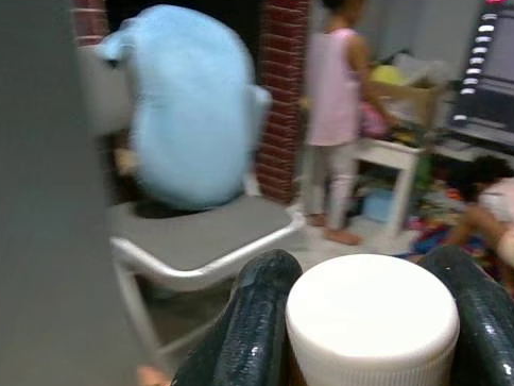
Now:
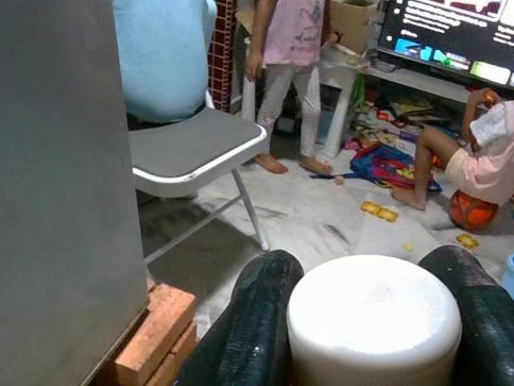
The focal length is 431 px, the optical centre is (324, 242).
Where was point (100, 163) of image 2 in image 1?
[74, 267]
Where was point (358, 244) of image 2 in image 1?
hidden
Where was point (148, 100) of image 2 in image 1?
[180, 188]
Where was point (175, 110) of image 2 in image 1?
[209, 197]
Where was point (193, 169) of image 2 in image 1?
[209, 261]
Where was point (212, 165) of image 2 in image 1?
[231, 257]
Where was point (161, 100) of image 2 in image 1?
[194, 188]
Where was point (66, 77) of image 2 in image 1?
[27, 186]
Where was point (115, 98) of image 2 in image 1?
[96, 201]
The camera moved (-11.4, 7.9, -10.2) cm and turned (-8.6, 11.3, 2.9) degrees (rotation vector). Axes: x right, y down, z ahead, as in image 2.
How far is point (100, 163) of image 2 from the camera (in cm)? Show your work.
Match in image 1: (74, 267)
Lens distortion: small
Corrected for the turn = (74, 267) rotated by (8.6, -11.3, -2.9) degrees = (-56, 218)
Disparity in x = -56 − 100 = -156 px
Pixels from centre = -56 − 324 = -380 px
Depth = (focal length × move right − pixels from centre × move ahead) ÷ disparity = (431 × (-11.4) − (-380) × (-10.2)) ÷ (-156) = (-4913.4 − 3876) ÷ (-156) = -8789.4 ÷ (-156) = 56.3 cm
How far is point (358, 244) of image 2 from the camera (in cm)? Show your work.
Match in image 1: hidden, so can't triangulate
Estimated depth ≈ 144.3 cm
